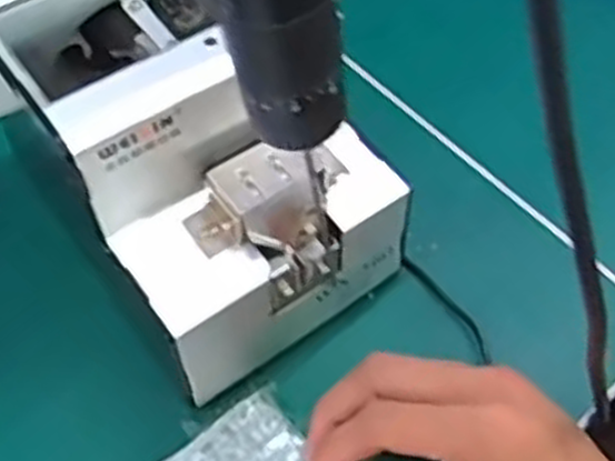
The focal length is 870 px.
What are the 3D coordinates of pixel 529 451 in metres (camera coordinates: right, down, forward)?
(0.086, 0.084, 0.335)

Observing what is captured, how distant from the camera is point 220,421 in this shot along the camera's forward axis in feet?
1.375

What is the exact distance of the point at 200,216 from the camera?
385mm

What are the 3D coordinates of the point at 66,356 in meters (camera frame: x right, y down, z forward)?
(-0.116, 0.060, 0.453)

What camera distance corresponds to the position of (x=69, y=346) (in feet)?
1.491

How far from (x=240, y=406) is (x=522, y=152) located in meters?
0.286

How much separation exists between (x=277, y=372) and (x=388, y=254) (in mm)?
77

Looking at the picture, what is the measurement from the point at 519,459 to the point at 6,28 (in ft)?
0.889

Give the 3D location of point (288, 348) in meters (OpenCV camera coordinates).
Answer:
(-0.008, 0.056, 0.431)

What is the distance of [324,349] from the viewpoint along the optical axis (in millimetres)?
438

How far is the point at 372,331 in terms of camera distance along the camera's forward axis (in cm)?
44.2

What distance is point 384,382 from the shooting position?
0.370m

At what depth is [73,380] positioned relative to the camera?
0.446 m

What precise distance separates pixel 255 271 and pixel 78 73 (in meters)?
0.141

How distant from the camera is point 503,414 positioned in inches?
13.32

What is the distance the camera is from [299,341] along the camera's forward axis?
433 mm
